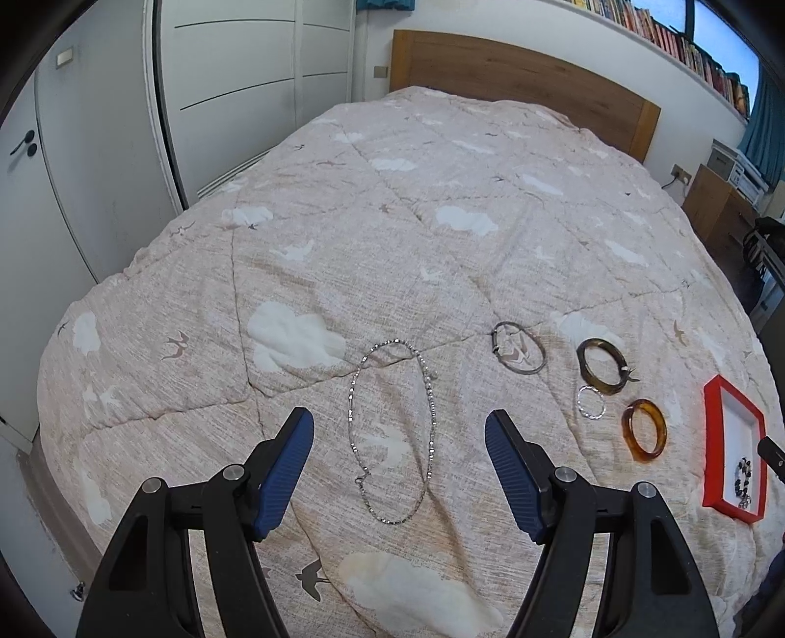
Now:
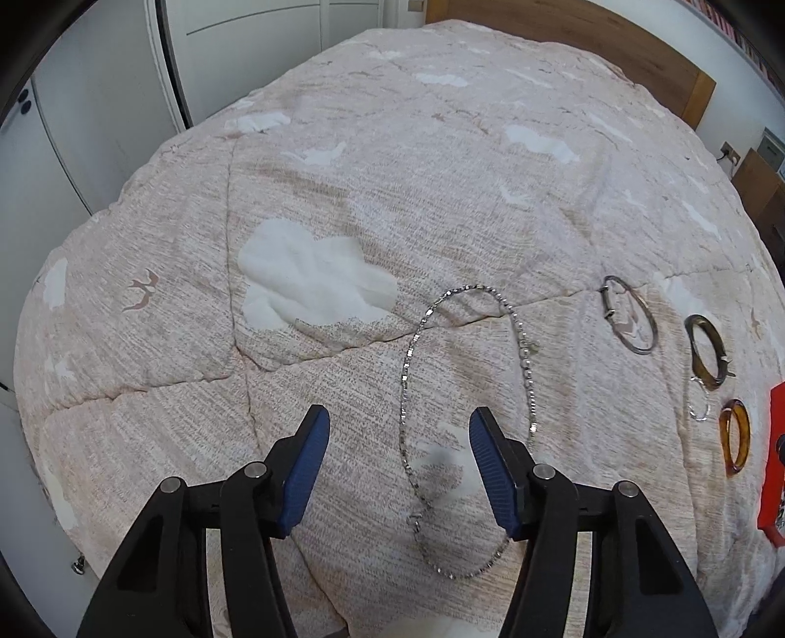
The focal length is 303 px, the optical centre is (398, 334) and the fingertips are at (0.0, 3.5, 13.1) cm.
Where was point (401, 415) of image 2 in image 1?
[349, 417]
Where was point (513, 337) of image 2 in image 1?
[419, 370]
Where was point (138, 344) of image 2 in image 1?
[177, 381]
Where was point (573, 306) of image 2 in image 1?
[462, 347]
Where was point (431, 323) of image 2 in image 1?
[367, 364]
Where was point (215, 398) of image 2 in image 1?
[237, 412]
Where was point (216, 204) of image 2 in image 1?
[226, 287]
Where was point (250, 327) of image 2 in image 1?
[258, 370]
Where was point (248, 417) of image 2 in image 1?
[258, 423]
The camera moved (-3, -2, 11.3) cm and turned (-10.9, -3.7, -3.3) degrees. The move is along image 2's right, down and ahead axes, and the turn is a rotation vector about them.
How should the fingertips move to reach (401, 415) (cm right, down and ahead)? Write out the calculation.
In image 1: (349, 417)
Lens distortion: small
Corrected for the turn = (349, 417) rotated by (10.9, 3.7, 3.3) degrees = (367, 355)
Parallax in y = 355 - 415 = -60 px
Pixels from centre = 355 - 334 = 21 px
Depth = (focal length · move down - pixels from centre · move ahead) / parallax = (303 · (-2) - 21 · 11.3) / (-60) = (-606 - 237.3) / (-60) = -843.3 / (-60) = 14.1 cm
Right of the camera = (x - centre x) · depth / focal length = (401 - 398) · 14.1 / 303 = 0.1 cm
Down from the camera = (y - centre y) · depth / focal length = (415 - 334) · 14.1 / 303 = 3.8 cm
From the fingertips = (right, down, depth) - fingertips = (0.1, 3.8, 14.1) - (0.0, 3.5, 13.1) = (0.1, 0.3, 1.0) cm
If I closed now, would that point be between the fingertips? maybe
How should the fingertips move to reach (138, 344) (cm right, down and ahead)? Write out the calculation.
In image 1: (177, 381)
Lens distortion: too large to triangulate
Depth ≈ 15.3 cm
Right of the camera ≈ -18.2 cm
Down from the camera ≈ 0.7 cm
From the fingertips = (right, down, depth) - fingertips = (-18.2, 0.7, 15.3) - (0.0, 3.5, 13.1) = (-18.2, -2.8, 2.2) cm
If I closed now, would that point be between the fingertips? no
